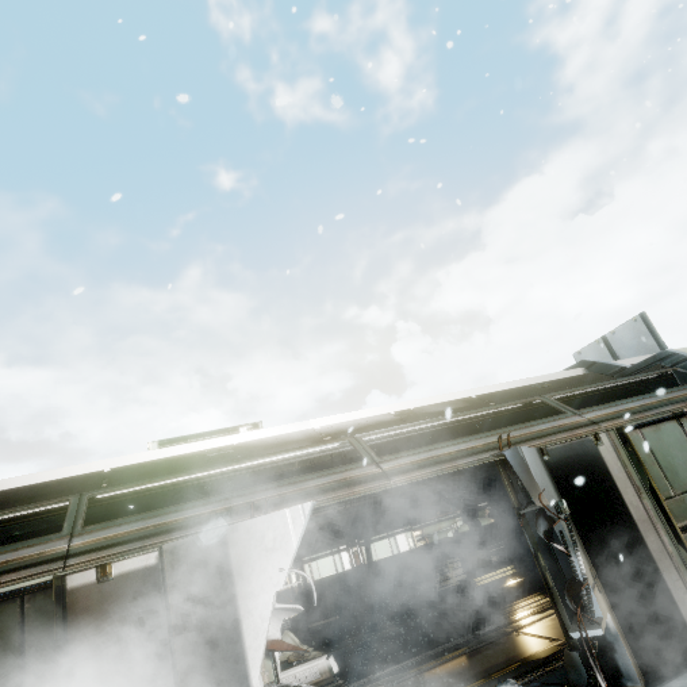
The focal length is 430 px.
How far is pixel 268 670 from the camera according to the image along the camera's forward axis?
3849mm

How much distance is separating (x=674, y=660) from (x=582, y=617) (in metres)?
1.64

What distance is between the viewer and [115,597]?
387 cm

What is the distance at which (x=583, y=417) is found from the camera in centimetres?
695

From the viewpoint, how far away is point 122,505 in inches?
330

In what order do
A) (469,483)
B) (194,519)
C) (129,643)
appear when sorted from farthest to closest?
(469,483), (194,519), (129,643)

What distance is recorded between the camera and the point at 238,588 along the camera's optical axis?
370 cm

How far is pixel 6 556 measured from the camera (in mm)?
4059

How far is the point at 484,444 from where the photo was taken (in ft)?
20.2

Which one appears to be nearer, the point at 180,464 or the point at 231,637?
the point at 231,637

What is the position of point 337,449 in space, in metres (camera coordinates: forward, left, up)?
(6.91, 0.11, -1.78)

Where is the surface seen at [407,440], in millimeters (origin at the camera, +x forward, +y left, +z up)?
(10878, -1598, -2548)

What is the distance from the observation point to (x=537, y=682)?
5.39m

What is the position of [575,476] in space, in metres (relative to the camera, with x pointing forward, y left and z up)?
(5.88, -3.12, -1.86)

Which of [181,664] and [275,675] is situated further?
[275,675]

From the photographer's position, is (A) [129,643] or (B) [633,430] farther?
(B) [633,430]

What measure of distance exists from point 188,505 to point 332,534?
8.59 m

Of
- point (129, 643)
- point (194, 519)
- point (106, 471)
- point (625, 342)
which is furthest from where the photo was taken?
point (625, 342)

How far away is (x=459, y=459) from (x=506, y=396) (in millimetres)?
3966

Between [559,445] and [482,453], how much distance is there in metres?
1.10

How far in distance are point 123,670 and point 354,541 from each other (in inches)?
371

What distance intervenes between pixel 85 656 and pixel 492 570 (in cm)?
1132

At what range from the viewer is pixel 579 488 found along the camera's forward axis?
228 inches
